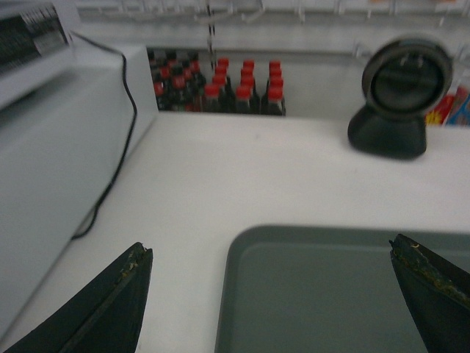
From the current fingertip position, the tray is reached by moving 4.6 cm to the right, 12.4 cm down and 8.4 cm forward.
